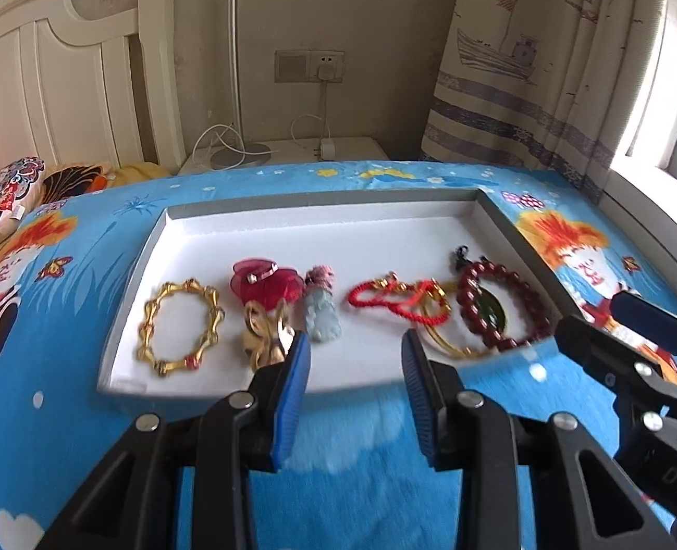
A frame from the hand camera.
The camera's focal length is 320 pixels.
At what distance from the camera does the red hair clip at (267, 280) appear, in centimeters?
Approximately 20.0 centimeters.
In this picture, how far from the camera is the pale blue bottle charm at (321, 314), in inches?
The depth is 7.6 inches.
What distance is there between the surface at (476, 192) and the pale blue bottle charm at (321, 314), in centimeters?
Around 20.0 centimeters.
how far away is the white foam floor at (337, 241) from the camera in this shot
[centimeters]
Roughly 26.4 centimeters from the viewpoint.
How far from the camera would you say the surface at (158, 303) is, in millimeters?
I'd say 200 millimeters.
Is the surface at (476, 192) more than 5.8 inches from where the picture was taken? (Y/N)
Y
